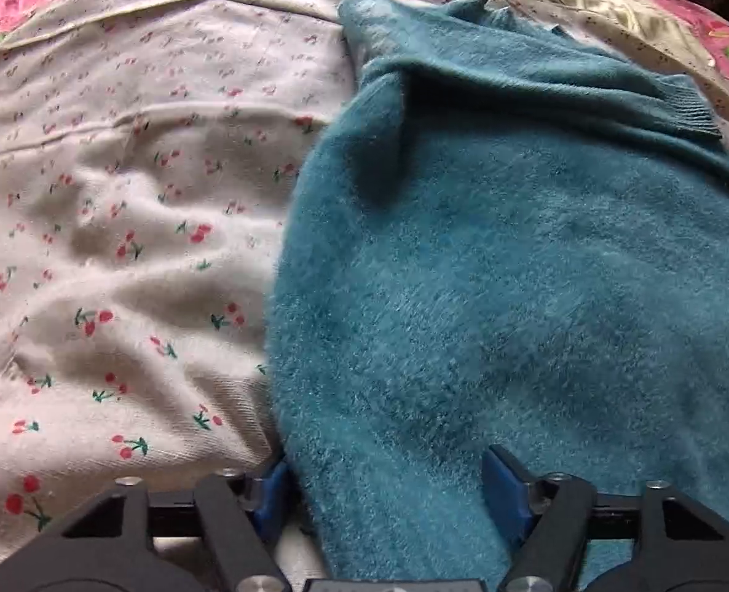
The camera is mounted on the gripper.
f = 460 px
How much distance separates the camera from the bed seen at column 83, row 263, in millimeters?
I'd estimate 214 mm.

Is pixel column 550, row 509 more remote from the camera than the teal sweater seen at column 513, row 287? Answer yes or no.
No.

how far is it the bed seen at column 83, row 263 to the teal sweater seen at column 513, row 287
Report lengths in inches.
Around 8.8 in.

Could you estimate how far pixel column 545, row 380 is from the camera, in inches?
I'd say 7.4 in.

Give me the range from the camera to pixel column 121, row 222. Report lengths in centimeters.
I'd estimate 21.5 cm.

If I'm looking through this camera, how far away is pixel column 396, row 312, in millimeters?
The depth is 190 mm.

